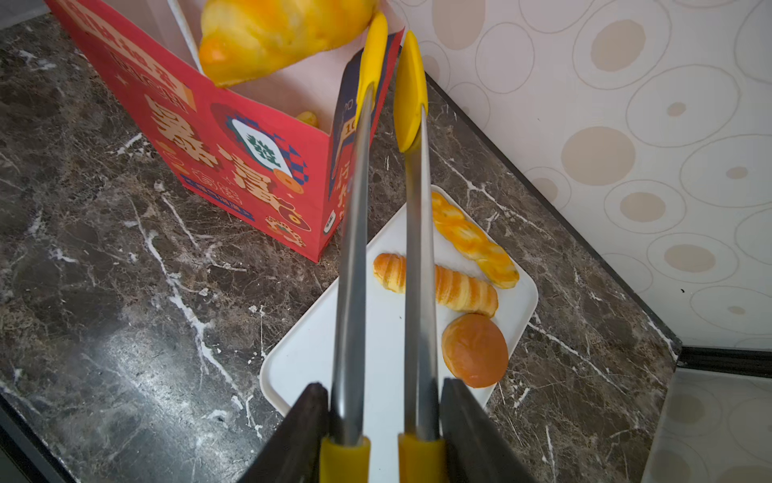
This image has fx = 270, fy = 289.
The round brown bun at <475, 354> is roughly 9 cm across.
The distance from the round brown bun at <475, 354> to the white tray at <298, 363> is 24 cm.
